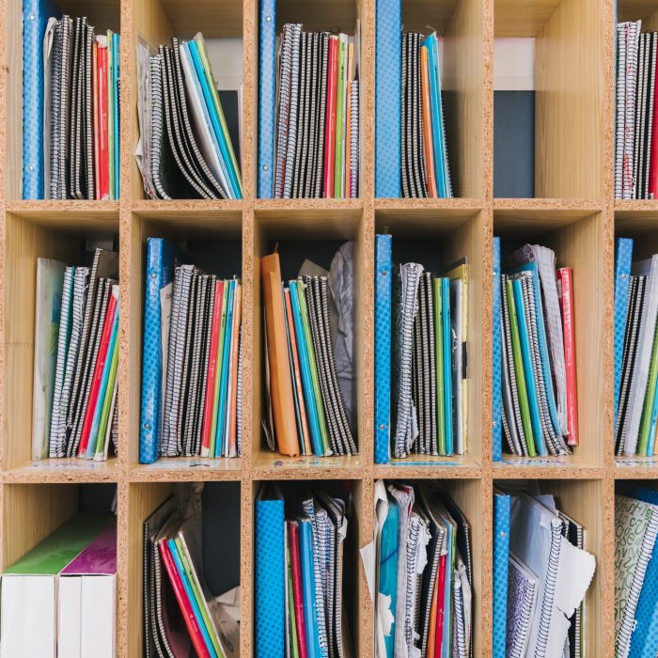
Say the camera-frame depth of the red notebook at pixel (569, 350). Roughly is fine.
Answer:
Roughly 111 centimeters.
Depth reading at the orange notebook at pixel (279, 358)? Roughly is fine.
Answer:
Roughly 110 centimeters.
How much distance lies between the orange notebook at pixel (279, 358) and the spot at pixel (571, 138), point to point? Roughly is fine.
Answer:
Roughly 54 centimeters.
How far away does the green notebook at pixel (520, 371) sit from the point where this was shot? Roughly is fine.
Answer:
Roughly 110 centimeters.
